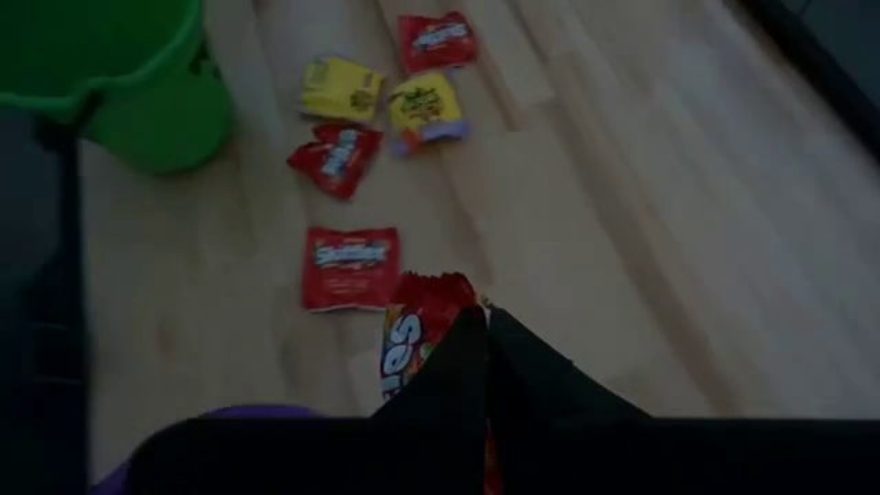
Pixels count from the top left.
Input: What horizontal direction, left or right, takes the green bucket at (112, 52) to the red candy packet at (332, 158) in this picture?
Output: Right.
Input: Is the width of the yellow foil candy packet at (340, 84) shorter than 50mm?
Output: Nope.
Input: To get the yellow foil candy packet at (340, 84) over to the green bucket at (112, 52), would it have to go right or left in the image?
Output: Left.
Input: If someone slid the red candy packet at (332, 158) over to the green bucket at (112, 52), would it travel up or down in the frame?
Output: Up.
